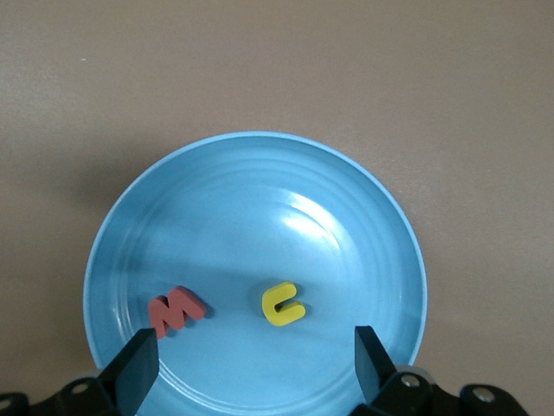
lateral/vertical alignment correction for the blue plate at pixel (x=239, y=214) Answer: 0.5 in left and 2.0 in up.
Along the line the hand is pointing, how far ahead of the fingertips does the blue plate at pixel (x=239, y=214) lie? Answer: 2.0 in.
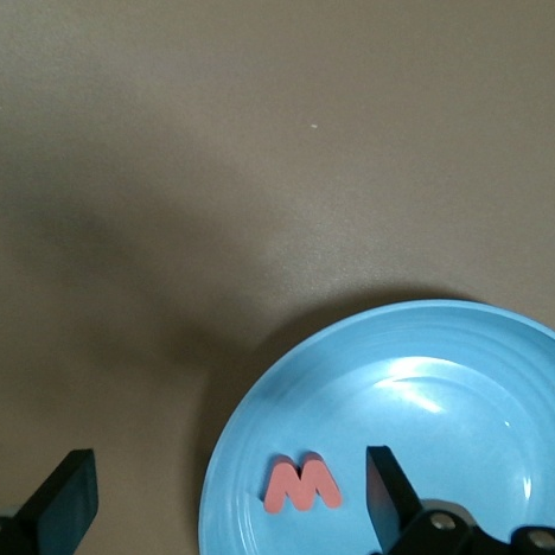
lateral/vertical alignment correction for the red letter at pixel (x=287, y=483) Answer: 0.9 in right and 1.4 in down.
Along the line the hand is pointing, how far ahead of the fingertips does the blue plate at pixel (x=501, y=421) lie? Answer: 1.9 in.
